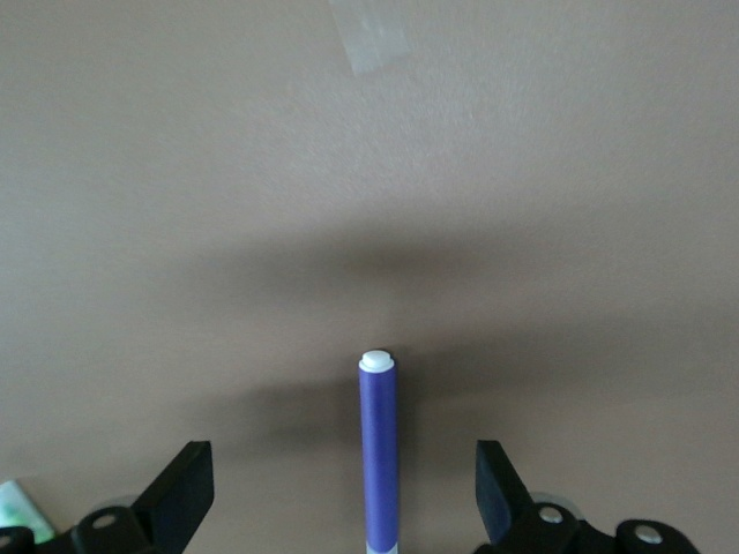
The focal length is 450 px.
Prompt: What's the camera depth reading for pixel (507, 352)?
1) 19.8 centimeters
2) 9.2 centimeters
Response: 1)

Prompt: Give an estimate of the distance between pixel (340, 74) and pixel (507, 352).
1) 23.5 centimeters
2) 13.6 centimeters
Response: 2)

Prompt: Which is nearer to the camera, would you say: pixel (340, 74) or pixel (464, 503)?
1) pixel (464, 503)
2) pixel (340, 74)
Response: 2)

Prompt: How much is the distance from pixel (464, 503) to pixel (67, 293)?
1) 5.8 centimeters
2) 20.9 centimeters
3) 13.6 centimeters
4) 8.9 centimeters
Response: 2)

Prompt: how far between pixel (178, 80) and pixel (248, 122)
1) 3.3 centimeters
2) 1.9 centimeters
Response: 1)

